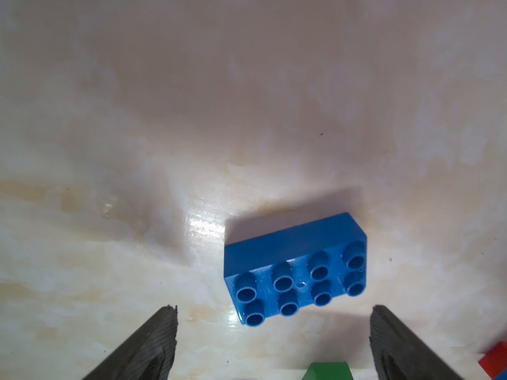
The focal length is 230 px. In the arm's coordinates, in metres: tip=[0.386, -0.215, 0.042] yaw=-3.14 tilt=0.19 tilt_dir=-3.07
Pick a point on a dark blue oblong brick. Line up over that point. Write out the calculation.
Dark blue oblong brick: at (295, 268)
Spot straight below the gripper: (266, 304)
Error right in the image: about 0.014 m
Error up in the image: about 0.017 m
Image right, in the arm's axes = (cos(yaw), sin(yaw)) = (cos(-3.14), sin(-3.14)) = (-1.000, -0.002)
Image up, in the arm's axes = (-sin(yaw), cos(yaw)) = (0.002, -1.000)
Move = error right * image right + error up * image up = 0.014 * (-1.000, -0.002) + 0.017 * (0.002, -1.000) = (-0.014, -0.017) m
Target = tip + move = (0.386, -0.215) + (-0.014, -0.017) = (0.372, -0.232) m
Length of the move = sqrt((-0.014)^2 + (-0.017)^2) = 0.022 m
Lined up before moving (within 0.02 m)? 0.022 >= 0.02, so no
